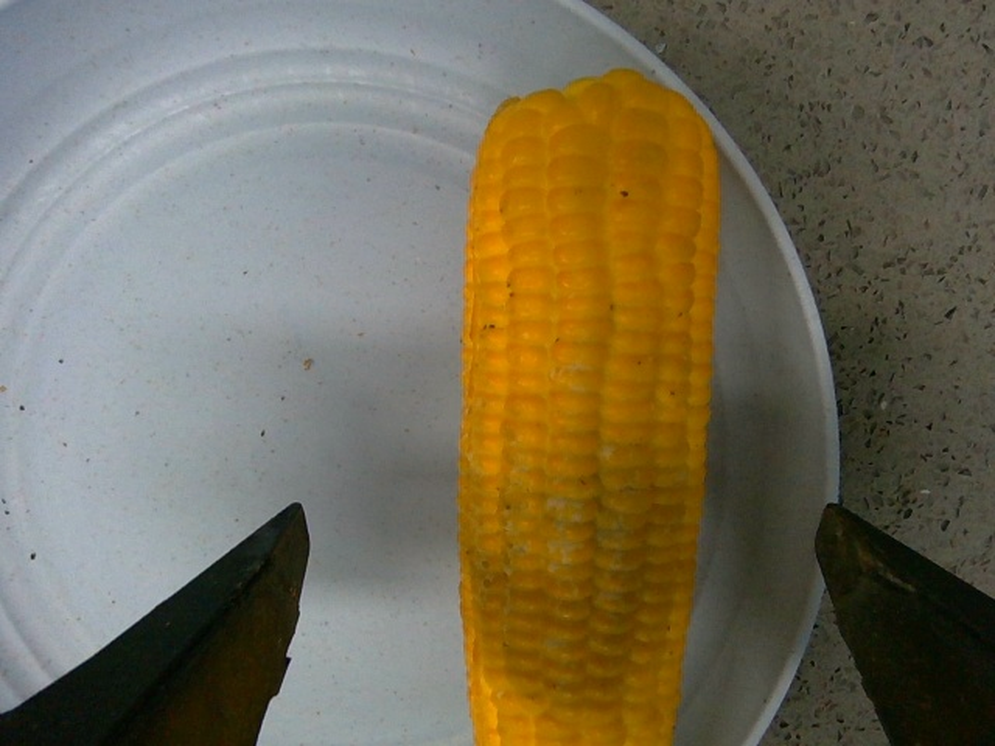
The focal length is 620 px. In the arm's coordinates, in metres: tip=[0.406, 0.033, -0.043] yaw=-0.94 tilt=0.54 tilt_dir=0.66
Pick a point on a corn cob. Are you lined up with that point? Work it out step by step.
Corn cob: pixel (590, 404)
Spot straight below the gripper: (545, 515)
Error right in the image ≈ 0.006 m
Error up in the image ≈ 0.019 m
Image right, in the arm's axes = (cos(yaw), sin(yaw)) = (cos(-0.94), sin(-0.94)) = (0.590, -0.808)
Image up, in the arm's axes = (-sin(yaw), cos(yaw)) = (0.808, 0.590)
Move = error right × image right + error up × image up = 0.006 × (0.590, -0.808) + 0.019 × (0.808, 0.590) = (0.019, 0.006) m
Goal = tip + move = (0.406, 0.033) + (0.019, 0.006) = (0.425, 0.039) m
Distance to move = √(0.019² + 0.006²) = 0.01992 m
Lined up (within 0.02 m)? 0.01992 < 0.02, so yes
